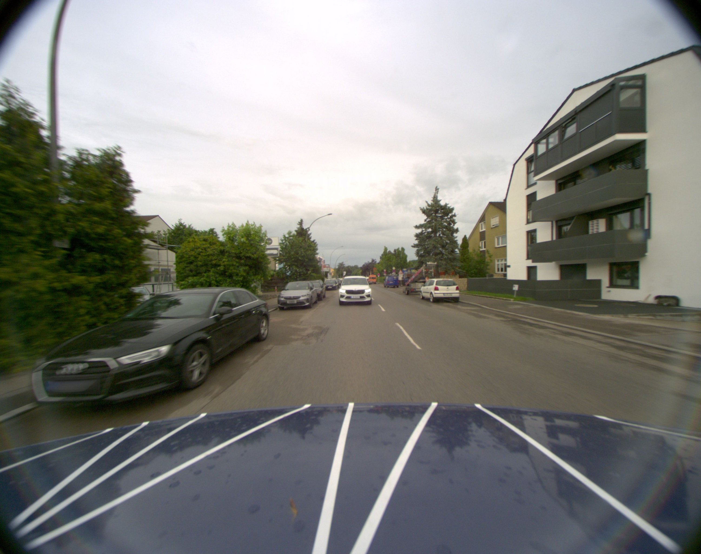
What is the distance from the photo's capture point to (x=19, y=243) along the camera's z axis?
4.53 meters

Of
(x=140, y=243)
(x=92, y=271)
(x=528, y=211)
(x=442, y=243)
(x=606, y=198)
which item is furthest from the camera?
(x=442, y=243)

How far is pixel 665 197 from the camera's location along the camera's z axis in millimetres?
10899

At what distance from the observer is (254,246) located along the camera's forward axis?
13804 mm

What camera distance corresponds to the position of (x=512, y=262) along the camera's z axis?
21.4 metres

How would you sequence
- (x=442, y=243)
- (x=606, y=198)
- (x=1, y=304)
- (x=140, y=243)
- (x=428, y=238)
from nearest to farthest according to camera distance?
(x=1, y=304), (x=140, y=243), (x=606, y=198), (x=442, y=243), (x=428, y=238)

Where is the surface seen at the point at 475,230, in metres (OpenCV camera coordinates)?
(18.24, -7.25, 36.28)

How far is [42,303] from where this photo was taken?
14.6 feet

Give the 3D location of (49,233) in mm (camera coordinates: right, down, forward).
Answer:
(-5761, -880, 4698)

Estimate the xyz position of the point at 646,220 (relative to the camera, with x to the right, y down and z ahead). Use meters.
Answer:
(13.93, -2.79, 11.62)

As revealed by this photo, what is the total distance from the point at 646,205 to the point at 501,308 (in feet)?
26.8

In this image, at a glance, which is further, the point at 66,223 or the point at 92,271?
the point at 92,271

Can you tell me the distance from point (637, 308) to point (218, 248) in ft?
65.1

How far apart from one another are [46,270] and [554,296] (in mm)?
19342

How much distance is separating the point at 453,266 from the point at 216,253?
2432 centimetres

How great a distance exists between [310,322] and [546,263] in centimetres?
1623

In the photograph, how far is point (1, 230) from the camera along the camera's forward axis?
13.6ft

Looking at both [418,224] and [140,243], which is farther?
[418,224]

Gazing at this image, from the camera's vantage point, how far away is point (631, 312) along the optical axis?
10.0 metres

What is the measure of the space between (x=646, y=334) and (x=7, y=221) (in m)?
14.2

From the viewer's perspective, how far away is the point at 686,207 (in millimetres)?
10230

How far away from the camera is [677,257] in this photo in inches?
416
